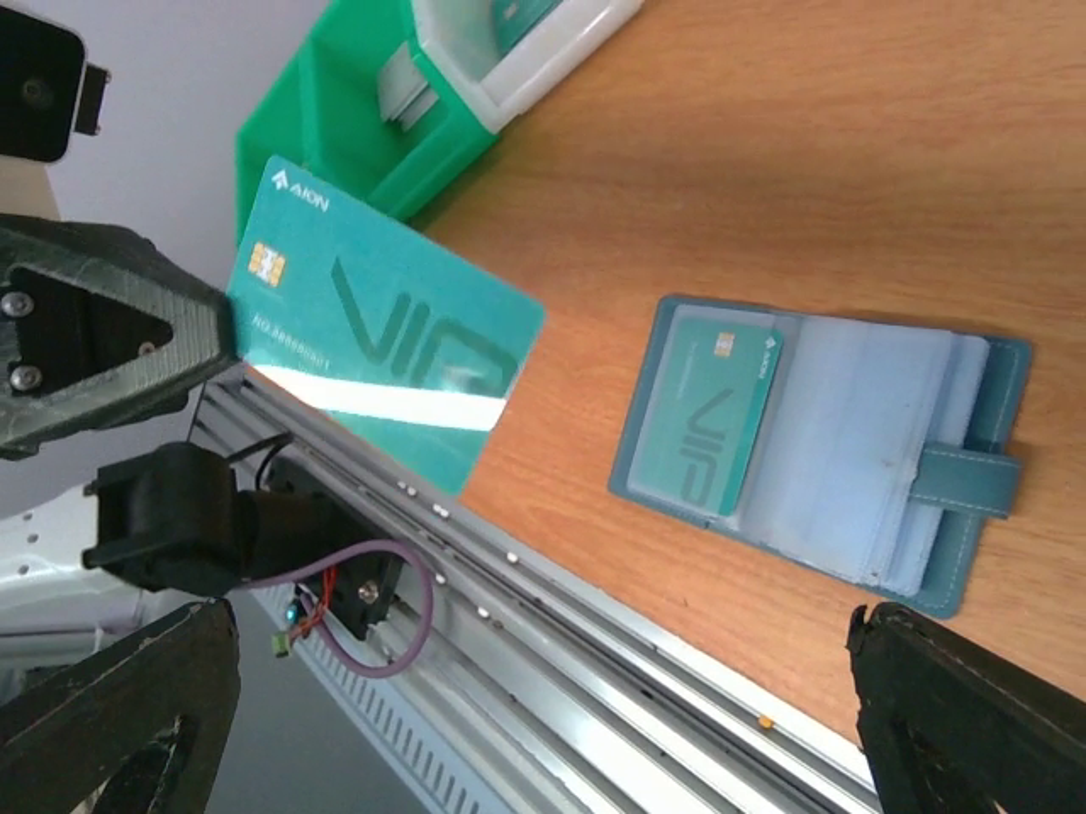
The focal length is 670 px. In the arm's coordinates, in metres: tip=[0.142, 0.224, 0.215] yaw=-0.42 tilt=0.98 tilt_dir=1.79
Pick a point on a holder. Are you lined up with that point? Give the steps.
Holder: at (881, 458)
Where the gripper would land if it went straight down: (917, 611)
Gap right in the picture ≈ 0.001 m
Gap up in the picture ≈ 0.053 m
Picture right, in the arm's axes = (cos(yaw), sin(yaw)) = (cos(-0.42), sin(-0.42)) = (0.913, -0.408)
Picture up, in the arm's axes = (-sin(yaw), cos(yaw)) = (0.408, 0.913)
Move = gap right · picture right + gap up · picture up = 0.001 · (0.913, -0.408) + 0.053 · (0.408, 0.913) = (0.023, 0.048) m
New position = tip + move = (0.142, 0.224) + (0.023, 0.048) = (0.165, 0.272) m
Distance to move = √(0.023² + 0.048²) = 0.053 m
Lined up (within 0.02 m)? 0.053 ≥ 0.02, so no
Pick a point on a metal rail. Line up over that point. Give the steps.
Metal rail: at (560, 613)
Where the gripper would land if it went straight down: (917, 611)
Gap right in the picture ≈ -0.176 m
Gap up in the picture ≈ -0.004 m
Picture right, in the arm's axes = (cos(yaw), sin(yaw)) = (cos(-0.42), sin(-0.42)) = (0.913, -0.408)
Picture up, in the arm's axes = (-sin(yaw), cos(yaw)) = (0.408, 0.913)
Move = gap right · picture right + gap up · picture up = -0.176 · (0.913, -0.408) + (-0.004) · (0.408, 0.913) = (-0.162, 0.068) m
New position = tip + move = (0.142, 0.224) + (-0.162, 0.068) = (-0.020, 0.292) m
Distance to move = √((-0.162)² + 0.068²) = 0.176 m
Lined up before moving (within 0.02 m)? 0.176 ≥ 0.02, so no
